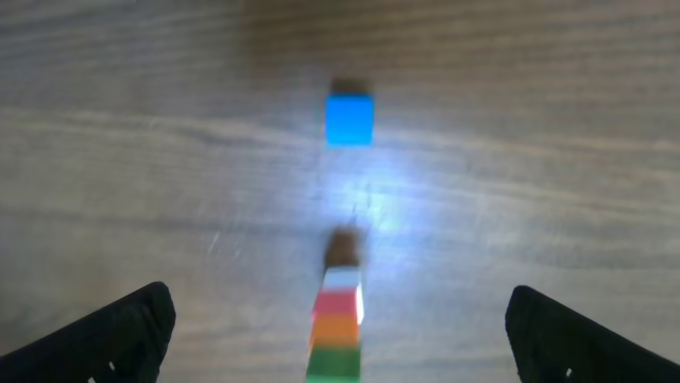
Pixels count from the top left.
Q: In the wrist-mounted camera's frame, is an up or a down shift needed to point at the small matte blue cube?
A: up
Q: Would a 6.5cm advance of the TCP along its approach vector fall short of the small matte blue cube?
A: yes
